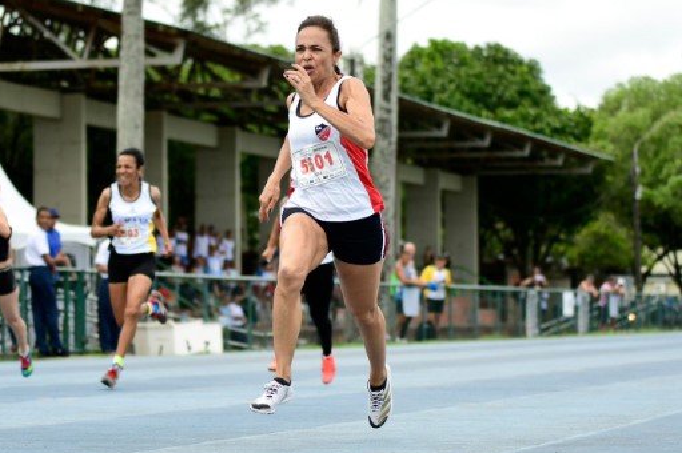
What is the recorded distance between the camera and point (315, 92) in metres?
8.59

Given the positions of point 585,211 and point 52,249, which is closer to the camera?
point 52,249

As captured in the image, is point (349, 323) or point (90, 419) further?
point (349, 323)

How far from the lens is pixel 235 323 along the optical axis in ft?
88.6

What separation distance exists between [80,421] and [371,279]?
98.1 inches

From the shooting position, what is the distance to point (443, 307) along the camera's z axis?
112 ft

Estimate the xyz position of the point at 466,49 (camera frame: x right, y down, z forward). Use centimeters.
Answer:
(555, -783, 7685)

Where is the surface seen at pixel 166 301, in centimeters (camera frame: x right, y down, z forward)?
(-253, 109, 2510)

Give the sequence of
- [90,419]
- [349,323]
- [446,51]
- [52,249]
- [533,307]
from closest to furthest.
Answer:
[90,419] → [52,249] → [349,323] → [533,307] → [446,51]

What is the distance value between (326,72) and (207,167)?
40736mm

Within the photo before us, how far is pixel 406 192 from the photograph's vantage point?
63.7m

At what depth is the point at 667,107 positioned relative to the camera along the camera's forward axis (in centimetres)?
7903

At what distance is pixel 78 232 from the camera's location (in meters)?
27.9

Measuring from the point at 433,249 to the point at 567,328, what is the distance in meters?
16.8

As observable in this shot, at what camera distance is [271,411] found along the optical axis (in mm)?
8345

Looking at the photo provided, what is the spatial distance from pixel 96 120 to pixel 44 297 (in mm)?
21544

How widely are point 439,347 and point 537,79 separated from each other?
48356 millimetres

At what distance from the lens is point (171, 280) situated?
83.0ft

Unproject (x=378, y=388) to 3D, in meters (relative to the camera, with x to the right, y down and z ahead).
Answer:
(0.19, 0.84, 8.96)

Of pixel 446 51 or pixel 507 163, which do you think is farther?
pixel 446 51

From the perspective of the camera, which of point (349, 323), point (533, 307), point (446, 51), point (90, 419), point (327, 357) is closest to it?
point (90, 419)

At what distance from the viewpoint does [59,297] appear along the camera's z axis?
2263 cm

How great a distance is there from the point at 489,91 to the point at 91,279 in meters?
48.7
